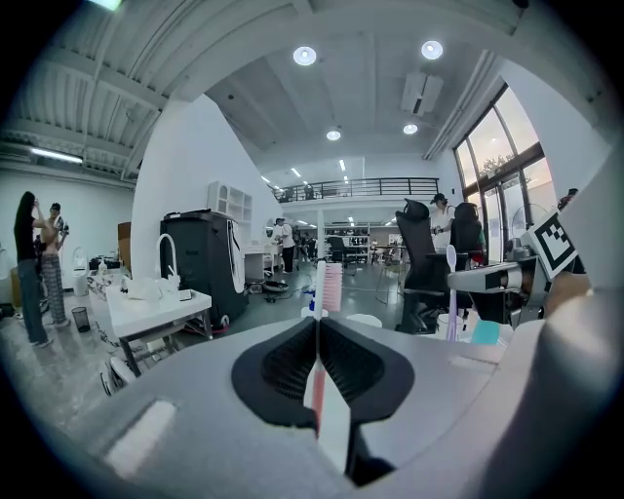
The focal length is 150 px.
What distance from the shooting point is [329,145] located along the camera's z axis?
18.703 ft

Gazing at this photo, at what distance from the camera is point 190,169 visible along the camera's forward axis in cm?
173.8

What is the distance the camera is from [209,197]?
87.31 inches

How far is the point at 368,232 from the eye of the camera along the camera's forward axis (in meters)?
5.962

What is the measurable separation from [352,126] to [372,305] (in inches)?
256.59

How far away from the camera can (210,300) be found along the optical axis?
641 millimetres

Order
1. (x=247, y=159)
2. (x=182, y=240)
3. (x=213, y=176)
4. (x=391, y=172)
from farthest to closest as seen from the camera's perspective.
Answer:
(x=391, y=172), (x=247, y=159), (x=213, y=176), (x=182, y=240)

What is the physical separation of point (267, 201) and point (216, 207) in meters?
2.008

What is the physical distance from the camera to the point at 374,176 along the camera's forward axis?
5.851 meters

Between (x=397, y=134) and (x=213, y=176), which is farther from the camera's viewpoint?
(x=397, y=134)

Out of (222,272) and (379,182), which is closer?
(222,272)

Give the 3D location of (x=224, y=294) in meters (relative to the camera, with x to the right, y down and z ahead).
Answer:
(-0.807, 0.442, 1.172)

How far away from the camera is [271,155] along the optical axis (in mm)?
6353

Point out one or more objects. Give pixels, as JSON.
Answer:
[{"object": "pink toothbrush", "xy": [330, 287]}]

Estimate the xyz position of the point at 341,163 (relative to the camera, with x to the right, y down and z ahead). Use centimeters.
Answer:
(131.7, -401.4, 654.7)

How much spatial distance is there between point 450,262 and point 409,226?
3.324 ft

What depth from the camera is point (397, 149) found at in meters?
5.126

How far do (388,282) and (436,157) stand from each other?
6059 mm
